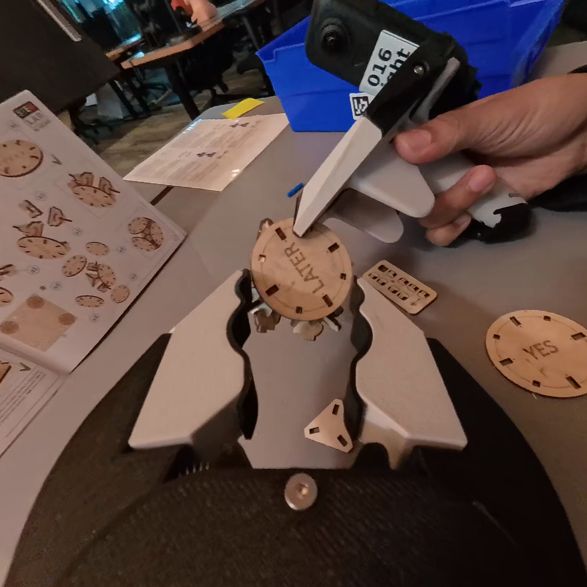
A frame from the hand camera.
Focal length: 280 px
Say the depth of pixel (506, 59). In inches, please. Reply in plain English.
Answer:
Estimated at 9.2 inches.
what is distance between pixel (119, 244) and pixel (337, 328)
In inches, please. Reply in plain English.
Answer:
Roughly 10.2 inches.
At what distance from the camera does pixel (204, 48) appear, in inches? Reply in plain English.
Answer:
It's about 84.0 inches away.
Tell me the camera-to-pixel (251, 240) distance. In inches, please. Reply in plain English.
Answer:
11.9 inches, roughly.
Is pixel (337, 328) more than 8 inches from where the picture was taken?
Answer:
no
